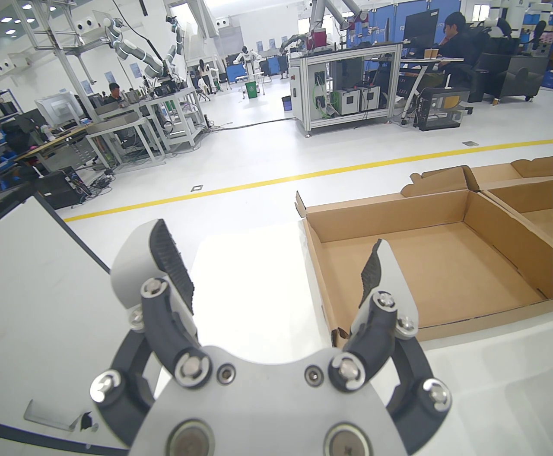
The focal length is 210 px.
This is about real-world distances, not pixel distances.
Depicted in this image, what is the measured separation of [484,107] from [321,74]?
2535 millimetres

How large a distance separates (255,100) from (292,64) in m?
2.834

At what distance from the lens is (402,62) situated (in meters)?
2.391

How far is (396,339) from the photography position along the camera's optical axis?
0.075 m

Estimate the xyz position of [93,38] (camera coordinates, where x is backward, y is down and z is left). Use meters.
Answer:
(-3.058, -3.215, 2.948)

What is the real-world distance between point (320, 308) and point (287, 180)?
187.5cm

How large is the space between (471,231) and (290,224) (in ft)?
1.142

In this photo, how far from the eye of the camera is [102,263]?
20.67 inches

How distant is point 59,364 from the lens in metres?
0.379

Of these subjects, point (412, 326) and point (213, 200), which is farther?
point (213, 200)

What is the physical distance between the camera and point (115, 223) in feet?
6.695

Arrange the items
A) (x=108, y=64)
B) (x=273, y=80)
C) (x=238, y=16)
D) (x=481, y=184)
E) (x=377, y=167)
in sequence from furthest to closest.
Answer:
(x=273, y=80)
(x=238, y=16)
(x=108, y=64)
(x=377, y=167)
(x=481, y=184)

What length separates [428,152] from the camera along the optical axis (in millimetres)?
2037

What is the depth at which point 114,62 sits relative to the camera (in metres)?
3.658

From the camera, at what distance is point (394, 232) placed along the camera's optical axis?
402mm

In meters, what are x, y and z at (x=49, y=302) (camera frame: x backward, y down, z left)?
(-0.388, 0.145, 0.449)

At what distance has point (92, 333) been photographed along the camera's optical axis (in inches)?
18.31

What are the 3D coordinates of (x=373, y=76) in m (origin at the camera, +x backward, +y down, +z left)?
(-3.116, -2.431, -1.639)

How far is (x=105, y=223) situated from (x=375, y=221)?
2539 mm

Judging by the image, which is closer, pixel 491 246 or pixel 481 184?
pixel 491 246

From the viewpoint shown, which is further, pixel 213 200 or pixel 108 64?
pixel 108 64

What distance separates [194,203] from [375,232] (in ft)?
6.350

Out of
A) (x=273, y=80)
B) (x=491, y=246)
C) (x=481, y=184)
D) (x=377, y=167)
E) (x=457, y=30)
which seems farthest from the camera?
(x=273, y=80)
